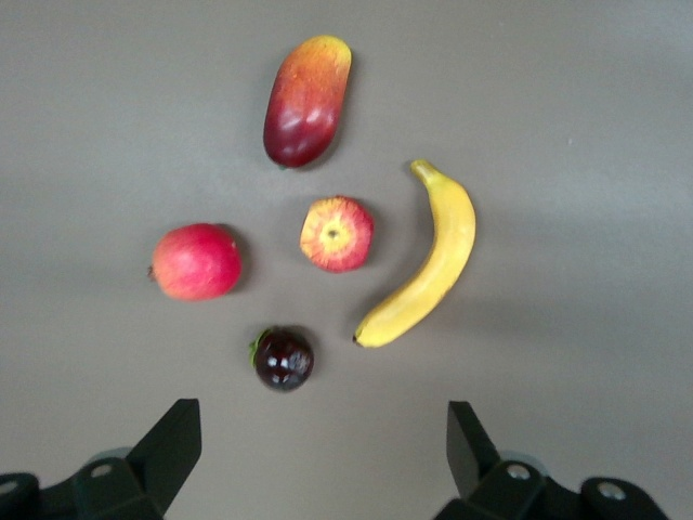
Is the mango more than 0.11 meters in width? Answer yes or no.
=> No
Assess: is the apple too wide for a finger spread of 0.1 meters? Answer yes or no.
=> No
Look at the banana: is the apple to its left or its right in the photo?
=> Left
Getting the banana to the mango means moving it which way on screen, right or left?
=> Left
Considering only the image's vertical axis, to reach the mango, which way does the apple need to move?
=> Up
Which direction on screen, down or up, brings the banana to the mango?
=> Up
